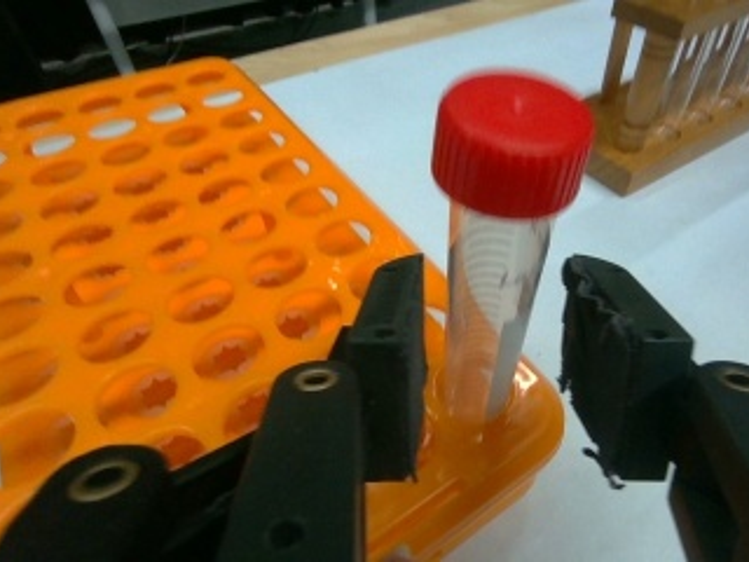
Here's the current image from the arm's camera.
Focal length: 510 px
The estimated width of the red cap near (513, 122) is 19 mm.
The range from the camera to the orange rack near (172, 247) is 158 mm.
